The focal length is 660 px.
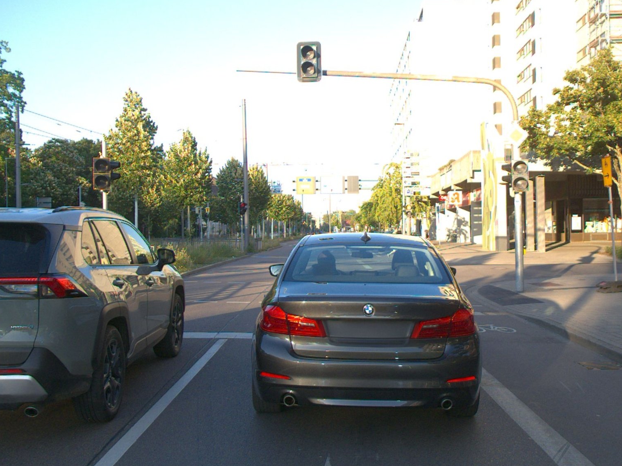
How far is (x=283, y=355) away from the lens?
4.59 metres

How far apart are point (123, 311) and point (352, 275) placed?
1.88 metres

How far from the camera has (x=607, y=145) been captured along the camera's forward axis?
3597 centimetres

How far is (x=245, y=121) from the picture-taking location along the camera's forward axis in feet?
148

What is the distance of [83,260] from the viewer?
495cm

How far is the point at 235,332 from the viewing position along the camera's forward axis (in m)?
9.90

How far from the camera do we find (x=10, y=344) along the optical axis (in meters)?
4.44

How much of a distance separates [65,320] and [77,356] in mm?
273

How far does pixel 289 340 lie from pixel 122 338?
5.35 ft

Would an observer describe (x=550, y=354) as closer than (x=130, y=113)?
Yes

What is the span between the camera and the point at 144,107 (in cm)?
2648

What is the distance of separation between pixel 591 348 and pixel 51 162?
7564 cm

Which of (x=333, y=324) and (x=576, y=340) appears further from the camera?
(x=576, y=340)

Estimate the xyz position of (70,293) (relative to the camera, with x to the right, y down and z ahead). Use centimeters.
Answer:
(-162, 39, 452)

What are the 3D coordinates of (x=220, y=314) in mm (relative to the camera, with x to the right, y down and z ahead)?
(-1607, 1386, 11824)

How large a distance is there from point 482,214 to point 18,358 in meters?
43.3

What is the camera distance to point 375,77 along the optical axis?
16.6 metres

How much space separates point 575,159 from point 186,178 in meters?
20.0

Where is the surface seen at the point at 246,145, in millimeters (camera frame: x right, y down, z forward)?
(-4389, -5631, 44964)

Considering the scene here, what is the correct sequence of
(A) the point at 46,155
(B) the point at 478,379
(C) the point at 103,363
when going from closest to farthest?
(B) the point at 478,379 < (C) the point at 103,363 < (A) the point at 46,155

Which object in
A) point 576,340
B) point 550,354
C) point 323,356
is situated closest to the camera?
point 323,356

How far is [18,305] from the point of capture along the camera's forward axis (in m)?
4.43

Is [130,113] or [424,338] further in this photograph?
[130,113]
